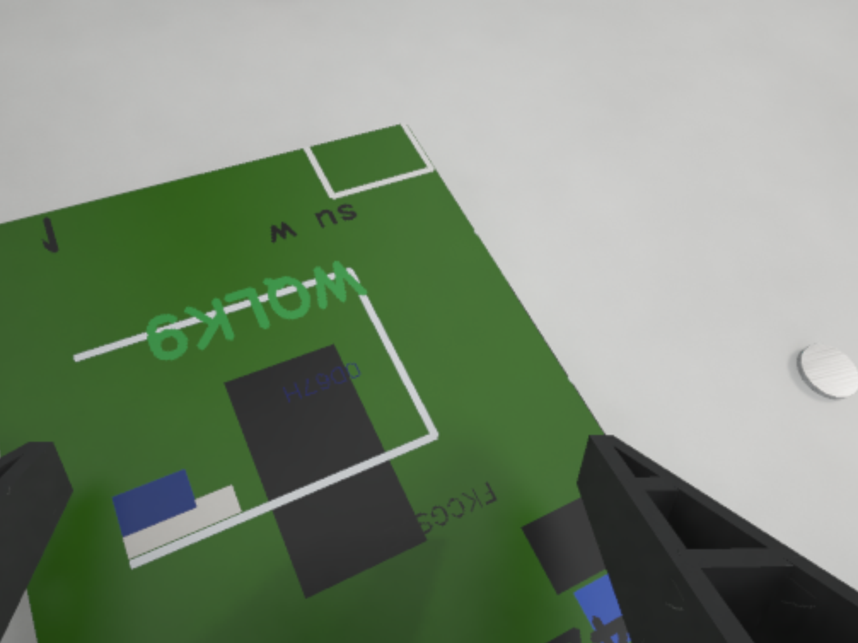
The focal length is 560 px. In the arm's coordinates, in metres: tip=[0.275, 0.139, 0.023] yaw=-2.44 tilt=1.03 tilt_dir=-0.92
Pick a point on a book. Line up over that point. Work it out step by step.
Book: at (304, 485)
Going straight down, the gripper lands at: (324, 482)
Offset right in the picture ≈ -0.005 m
Offset up in the picture ≈ -0.001 m
Picture right, in the arm's axes = (cos(yaw), sin(yaw)) = (cos(-2.44), sin(-2.44)) = (-0.764, -0.645)
Picture up, in the arm's axes = (-sin(yaw), cos(yaw)) = (0.645, -0.764)
Move = offset right × picture right + offset up × picture up = -0.005 × (-0.764, -0.645) + (-0.001) × (0.645, -0.764) = (0.003, 0.004) m
Goal = tip + move = (0.275, 0.139) + (0.003, 0.004) = (0.278, 0.143) m
Length of the move = √(0.003² + 0.004²) = 0.005 m
Lined up before the move (within 0.02 m)? 0.005 < 0.02, so yes
